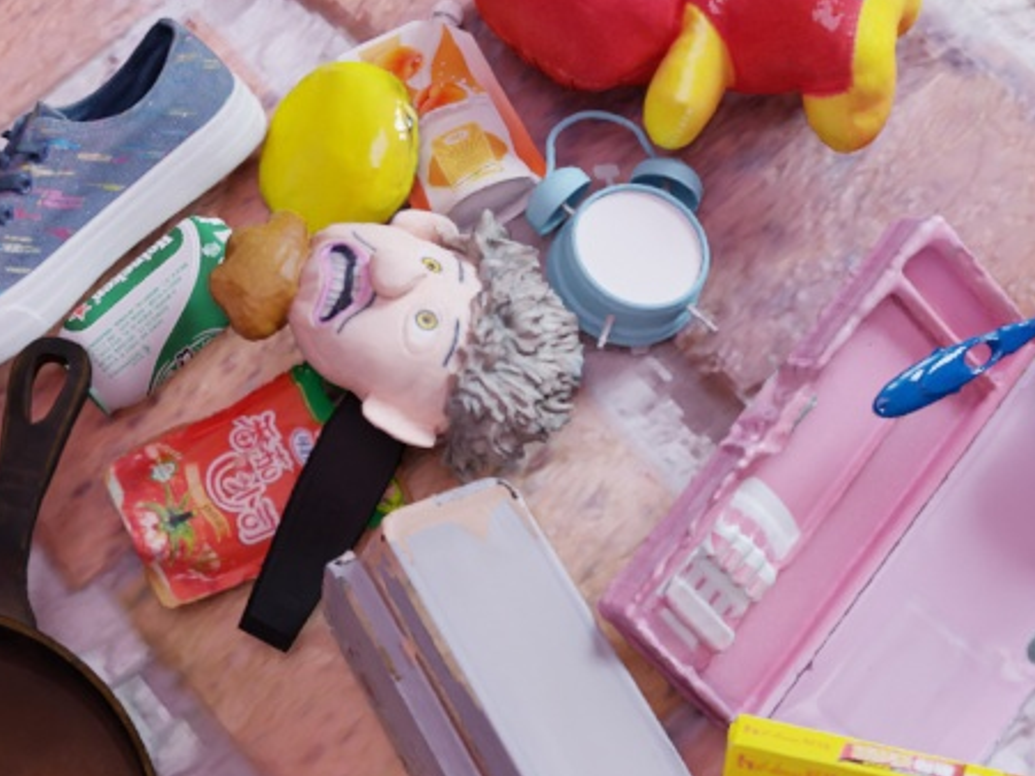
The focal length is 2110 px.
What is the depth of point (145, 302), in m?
0.976
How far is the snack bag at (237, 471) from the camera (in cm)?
97.7
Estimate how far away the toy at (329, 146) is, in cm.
102.2
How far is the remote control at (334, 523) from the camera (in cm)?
95.4
